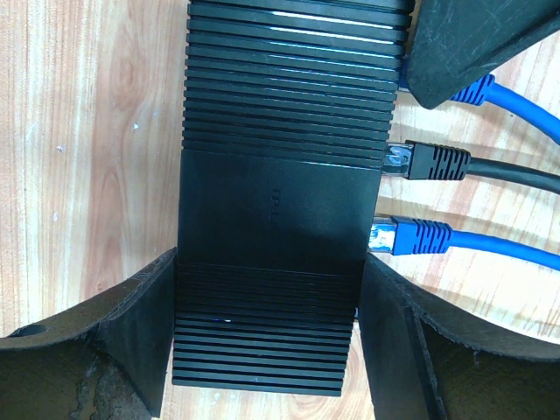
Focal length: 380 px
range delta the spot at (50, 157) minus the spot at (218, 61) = 31 mm
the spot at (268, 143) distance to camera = 119 mm
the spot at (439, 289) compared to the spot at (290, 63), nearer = the spot at (290, 63)
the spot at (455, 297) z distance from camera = 167 mm
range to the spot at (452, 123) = 146 mm
